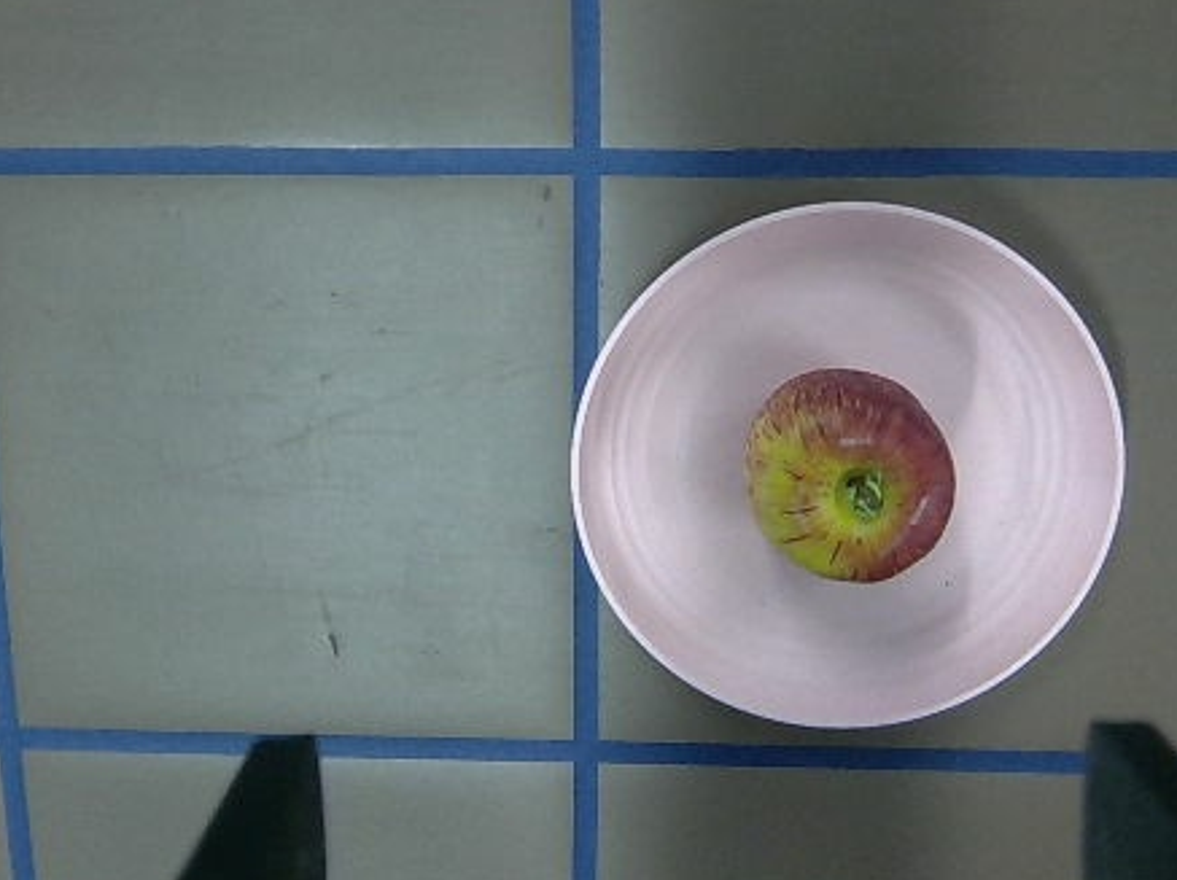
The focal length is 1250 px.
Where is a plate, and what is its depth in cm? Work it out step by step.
Position in the image: (671, 555)
Edges: (572, 465), (1124, 465)
Apparent span = 1124 - 572 = 552 px
True span ≈ 19.9 cm
Depth = focal length × true span / apparent span = 1250 × 19.9 / 552 = 45.1 cm
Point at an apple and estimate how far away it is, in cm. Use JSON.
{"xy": [852, 480], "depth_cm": 40.6}
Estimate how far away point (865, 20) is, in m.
0.45
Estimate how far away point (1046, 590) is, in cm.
46.3
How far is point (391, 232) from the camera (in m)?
0.47
